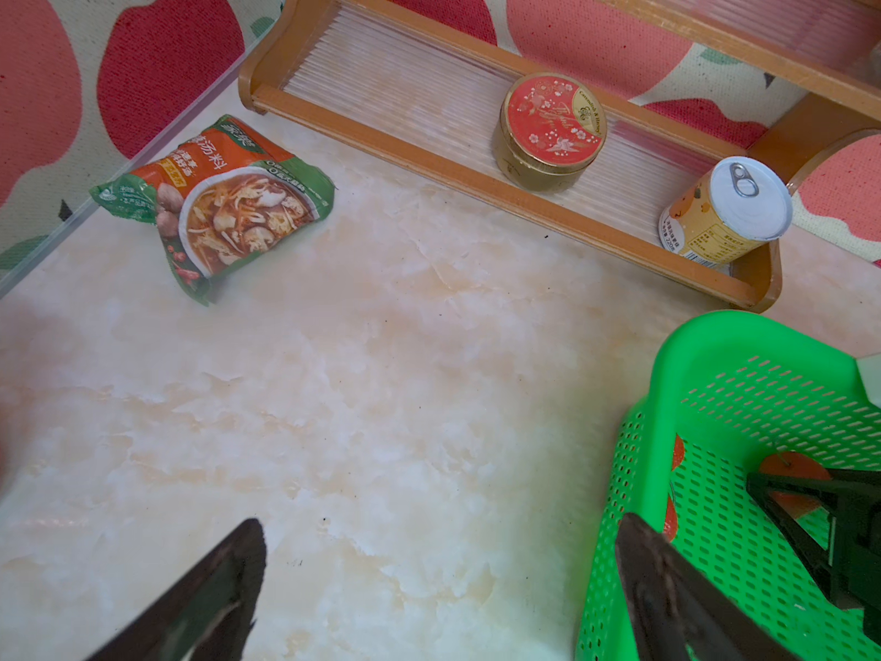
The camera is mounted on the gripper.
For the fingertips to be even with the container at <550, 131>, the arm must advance 30.5 centimeters.
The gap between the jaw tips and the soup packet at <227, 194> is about 28.8 centimeters.
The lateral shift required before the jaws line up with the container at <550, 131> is 10.2 centimeters right.
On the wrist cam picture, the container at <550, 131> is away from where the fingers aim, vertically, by 8.3 centimeters up.
